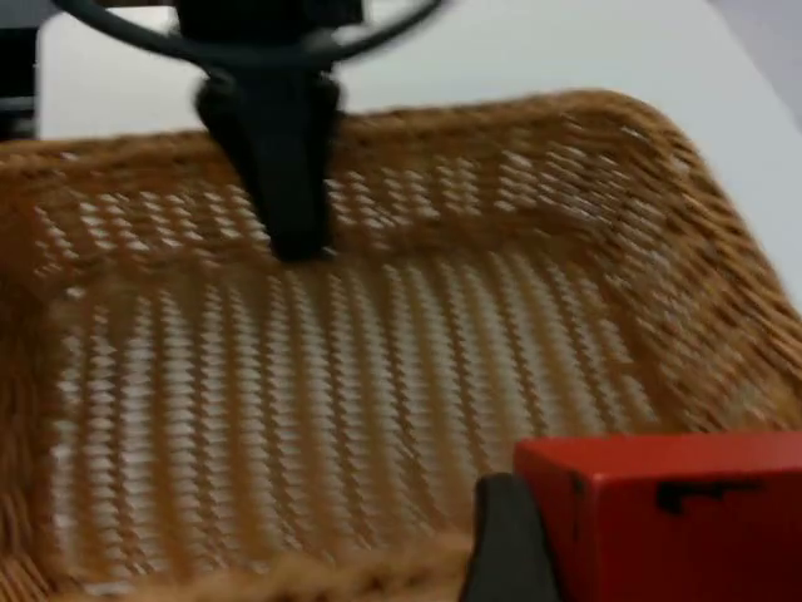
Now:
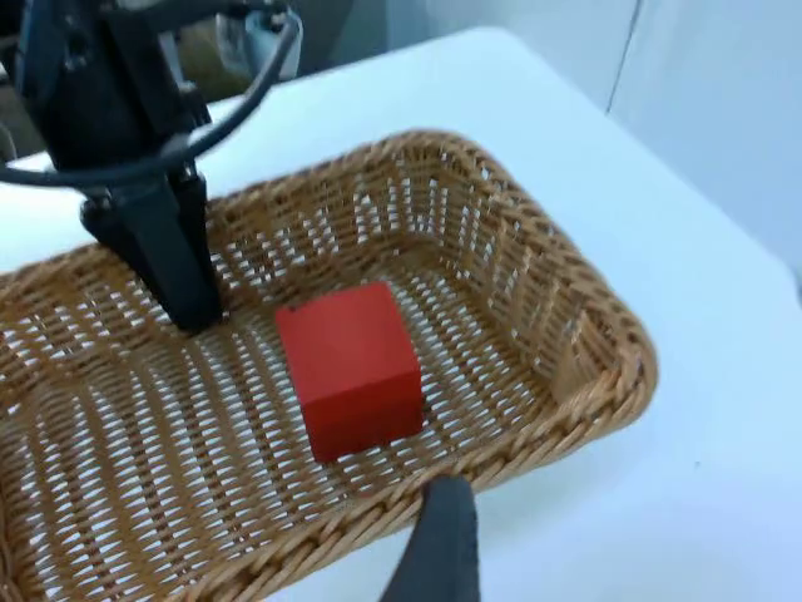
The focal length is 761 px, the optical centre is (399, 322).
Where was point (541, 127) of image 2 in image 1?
[729, 112]
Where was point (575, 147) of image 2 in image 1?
[761, 145]
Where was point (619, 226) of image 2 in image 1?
[783, 251]
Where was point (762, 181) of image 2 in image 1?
out of view
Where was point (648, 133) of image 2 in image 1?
out of view
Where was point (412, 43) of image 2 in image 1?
out of view
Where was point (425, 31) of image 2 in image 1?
out of view
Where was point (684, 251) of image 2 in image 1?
out of view
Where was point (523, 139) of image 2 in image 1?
[703, 120]
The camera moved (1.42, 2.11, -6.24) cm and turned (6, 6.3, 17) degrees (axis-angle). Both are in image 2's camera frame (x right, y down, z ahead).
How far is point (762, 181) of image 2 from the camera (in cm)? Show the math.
Match in image 1: out of view, so can't triangulate
Estimated depth ≈ 71.3 cm
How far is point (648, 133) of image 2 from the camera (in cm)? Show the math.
Match in image 1: out of view, so can't triangulate
Estimated depth ≈ 82.0 cm
